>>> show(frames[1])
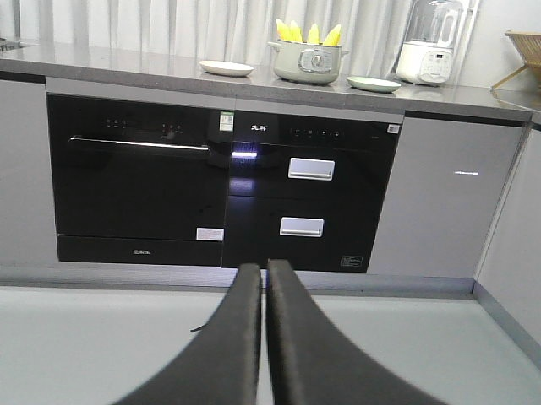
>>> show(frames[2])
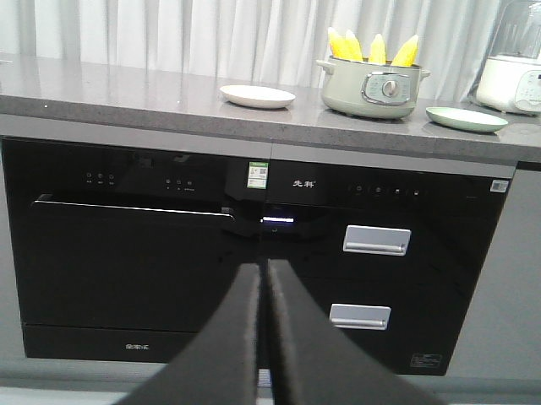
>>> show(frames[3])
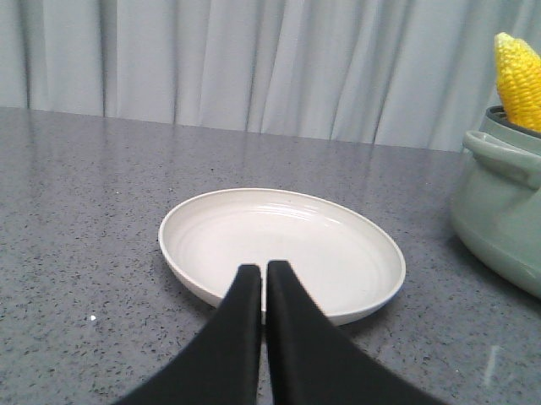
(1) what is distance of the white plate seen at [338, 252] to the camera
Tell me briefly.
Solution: Somewhere near 1.2ft.
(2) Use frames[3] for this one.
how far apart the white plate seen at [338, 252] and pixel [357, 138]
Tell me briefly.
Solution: The distance is about 1.5ft.
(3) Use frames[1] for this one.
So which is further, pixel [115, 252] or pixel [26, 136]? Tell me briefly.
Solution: Looks like pixel [115, 252].
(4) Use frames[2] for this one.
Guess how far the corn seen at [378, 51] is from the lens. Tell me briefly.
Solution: Its depth is about 3.8ft.
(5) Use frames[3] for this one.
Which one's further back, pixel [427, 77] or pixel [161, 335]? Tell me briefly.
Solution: Pixel [427, 77], I'd say.
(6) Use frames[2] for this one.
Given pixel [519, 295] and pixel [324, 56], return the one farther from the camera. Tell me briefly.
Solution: pixel [324, 56]
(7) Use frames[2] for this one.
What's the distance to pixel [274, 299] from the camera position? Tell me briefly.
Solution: Pixel [274, 299] sits about 0.3ft away.
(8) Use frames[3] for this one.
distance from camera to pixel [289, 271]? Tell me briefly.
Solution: Its depth is about 0.4ft.
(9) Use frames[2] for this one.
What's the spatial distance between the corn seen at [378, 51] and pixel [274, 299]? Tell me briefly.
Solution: roughly 3.9ft
